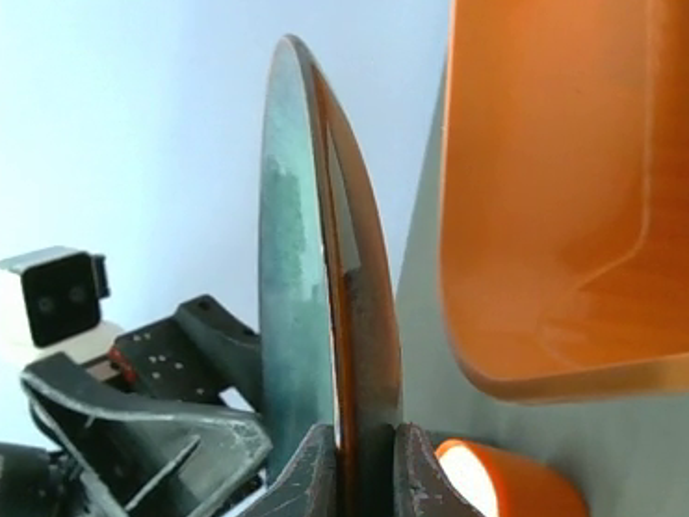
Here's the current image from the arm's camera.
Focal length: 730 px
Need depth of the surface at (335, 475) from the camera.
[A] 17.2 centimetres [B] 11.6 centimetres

[B]

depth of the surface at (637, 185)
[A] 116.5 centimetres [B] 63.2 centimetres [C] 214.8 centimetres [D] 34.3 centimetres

[D]

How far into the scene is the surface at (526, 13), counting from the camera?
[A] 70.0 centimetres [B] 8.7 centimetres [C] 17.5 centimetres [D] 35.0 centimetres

[D]

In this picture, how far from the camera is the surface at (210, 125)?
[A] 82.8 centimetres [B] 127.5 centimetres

[A]

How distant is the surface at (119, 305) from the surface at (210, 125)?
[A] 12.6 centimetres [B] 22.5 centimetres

[B]

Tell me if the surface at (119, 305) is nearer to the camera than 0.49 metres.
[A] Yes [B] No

[B]

